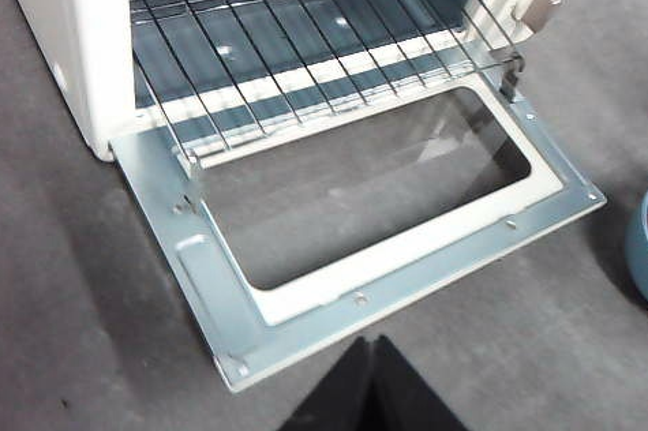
fingertips to the cream-white toaster oven under 20 centimeters? True or false?
False.

